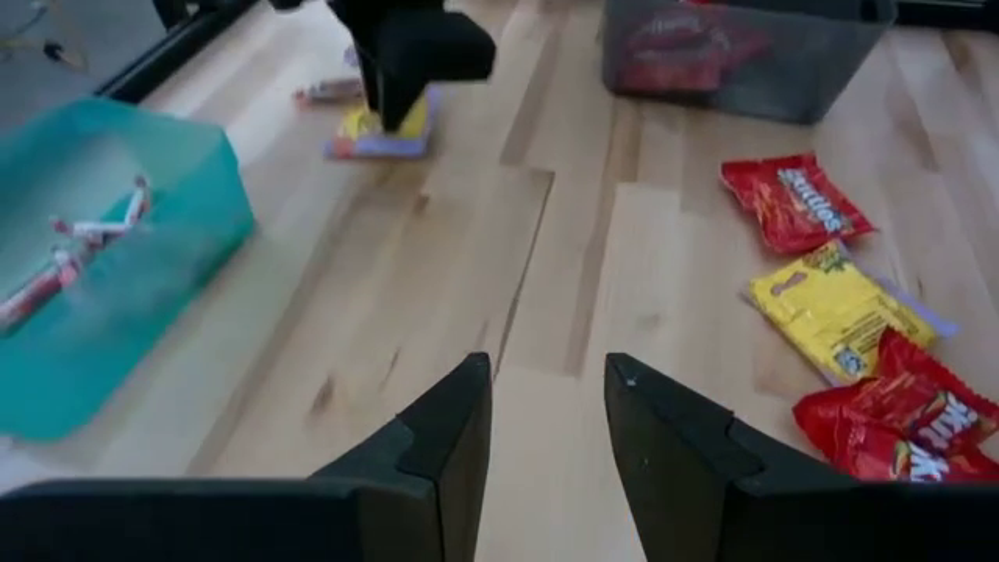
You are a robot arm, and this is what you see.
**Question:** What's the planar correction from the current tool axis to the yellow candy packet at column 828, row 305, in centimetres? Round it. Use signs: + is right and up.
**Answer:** [+16, -5]

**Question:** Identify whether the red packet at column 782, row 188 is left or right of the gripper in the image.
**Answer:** right

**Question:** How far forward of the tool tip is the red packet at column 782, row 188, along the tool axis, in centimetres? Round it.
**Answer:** 24

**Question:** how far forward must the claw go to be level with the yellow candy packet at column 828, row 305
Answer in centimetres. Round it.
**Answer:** 15

